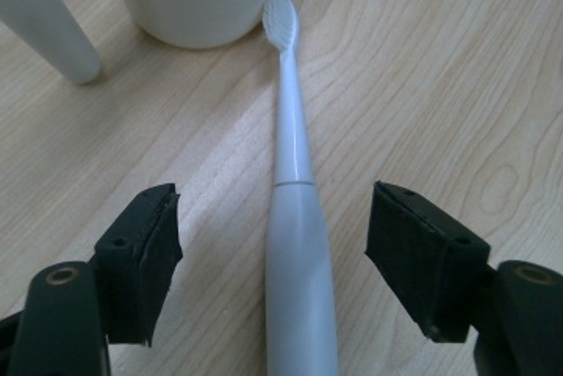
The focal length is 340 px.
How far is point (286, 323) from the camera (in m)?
0.117
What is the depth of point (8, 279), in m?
0.134
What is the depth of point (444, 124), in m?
0.150
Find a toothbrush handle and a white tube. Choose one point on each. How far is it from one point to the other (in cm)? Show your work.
Toothbrush handle: at (302, 354), depth: about 11.3 cm
White tube: at (39, 19), depth: about 10.6 cm
Gap in the image plane: about 13.7 cm
Depth gap = 11.3 - 10.6 = 0.7 cm
Straight-line distance = sqrt(gap in the image plane^2 + depth gap^2) = sqrt(13.7^2 + 0.7^2) = 13.7 cm
